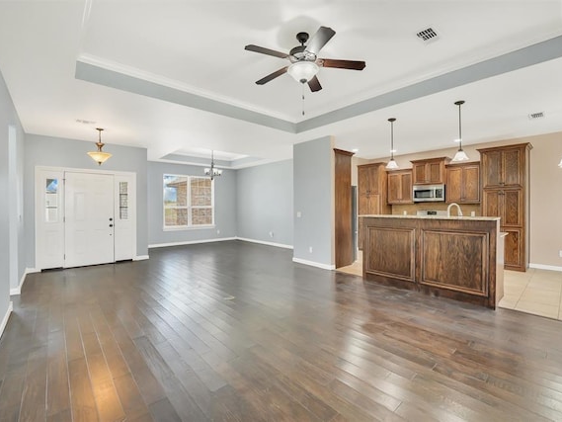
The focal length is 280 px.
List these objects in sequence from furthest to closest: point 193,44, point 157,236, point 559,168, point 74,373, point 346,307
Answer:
point 157,236, point 559,168, point 346,307, point 193,44, point 74,373

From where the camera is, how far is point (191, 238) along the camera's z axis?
9.98 meters

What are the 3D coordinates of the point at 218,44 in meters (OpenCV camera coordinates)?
(-0.67, -1.80, 3.05)

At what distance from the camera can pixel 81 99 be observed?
3.92 meters

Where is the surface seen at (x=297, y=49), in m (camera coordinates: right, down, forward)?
(0.16, -1.53, 2.64)

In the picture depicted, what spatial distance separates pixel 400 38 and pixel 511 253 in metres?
5.24

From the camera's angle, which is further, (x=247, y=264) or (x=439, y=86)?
(x=247, y=264)

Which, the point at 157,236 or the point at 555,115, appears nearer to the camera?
the point at 555,115

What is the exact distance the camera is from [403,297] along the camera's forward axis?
4.01 m

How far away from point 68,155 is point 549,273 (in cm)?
1021

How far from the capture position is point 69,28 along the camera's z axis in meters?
2.46

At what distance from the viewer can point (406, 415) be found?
1.75 meters

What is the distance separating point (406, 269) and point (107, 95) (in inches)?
197

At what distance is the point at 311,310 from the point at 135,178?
5.65 metres

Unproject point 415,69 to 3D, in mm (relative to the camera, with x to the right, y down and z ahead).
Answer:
(1731, -1814, 3521)

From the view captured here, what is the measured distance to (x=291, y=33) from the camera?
285cm

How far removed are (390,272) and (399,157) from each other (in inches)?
186

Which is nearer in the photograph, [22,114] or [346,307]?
[346,307]

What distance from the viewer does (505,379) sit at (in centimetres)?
208

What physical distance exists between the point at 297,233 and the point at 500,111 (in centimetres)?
438

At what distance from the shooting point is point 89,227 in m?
6.43

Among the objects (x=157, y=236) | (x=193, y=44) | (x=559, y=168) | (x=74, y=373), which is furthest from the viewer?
(x=157, y=236)

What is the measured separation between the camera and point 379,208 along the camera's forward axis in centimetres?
801
